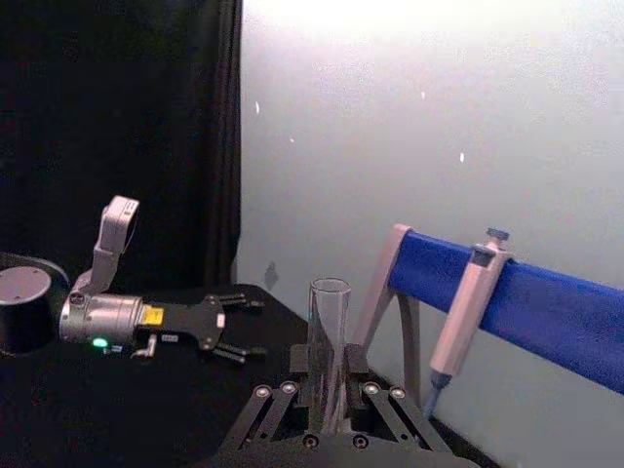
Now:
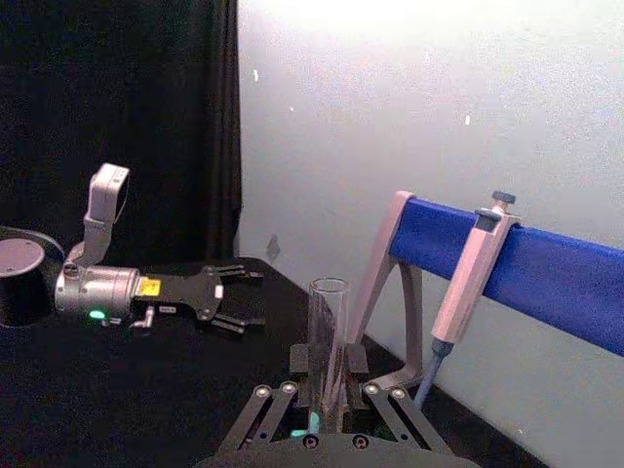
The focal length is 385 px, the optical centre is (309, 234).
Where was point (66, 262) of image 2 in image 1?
[73, 291]
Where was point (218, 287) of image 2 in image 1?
[220, 316]
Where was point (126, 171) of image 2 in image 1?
[136, 203]
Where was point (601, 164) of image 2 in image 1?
[588, 203]
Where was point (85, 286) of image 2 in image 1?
[90, 314]
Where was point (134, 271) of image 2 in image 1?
[138, 300]
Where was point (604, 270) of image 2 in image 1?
[593, 306]
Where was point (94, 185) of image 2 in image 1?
[105, 217]
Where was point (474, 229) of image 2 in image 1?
[470, 264]
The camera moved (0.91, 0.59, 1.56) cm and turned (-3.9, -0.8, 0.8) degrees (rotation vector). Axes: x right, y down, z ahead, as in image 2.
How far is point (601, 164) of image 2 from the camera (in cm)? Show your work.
In image 1: (588, 203)
Lens distortion: small
Without the rotation = (588, 203) rotated by (3.9, 0.8, -0.8) degrees = (598, 172)
Shift in y = 172 - 164 = 8 px, too small to triangulate
Depth ≈ 36.1 cm
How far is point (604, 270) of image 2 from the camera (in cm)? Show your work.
In image 1: (593, 306)
Lens distortion: small
Without the rotation = (593, 306) rotated by (3.9, 0.8, -0.8) degrees = (599, 276)
Shift in y = 276 - 270 = 6 px, too small to triangulate
Depth ≈ 26.8 cm
